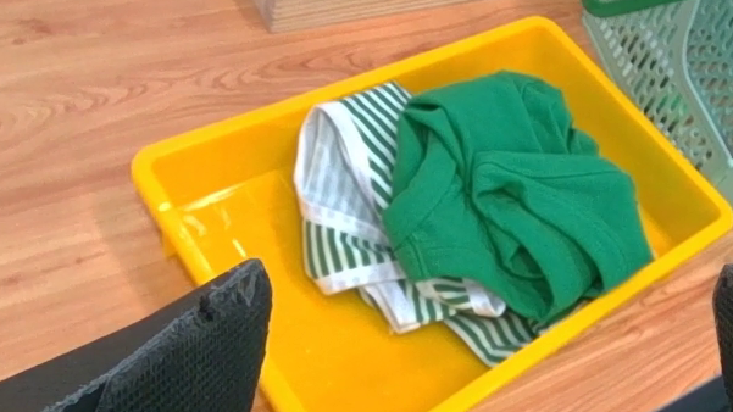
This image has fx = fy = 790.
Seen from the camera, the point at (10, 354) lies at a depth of 50 centimeters.
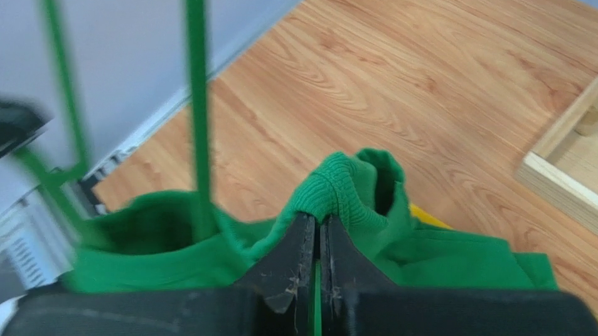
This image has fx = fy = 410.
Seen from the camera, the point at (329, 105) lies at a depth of 61 centimeters.
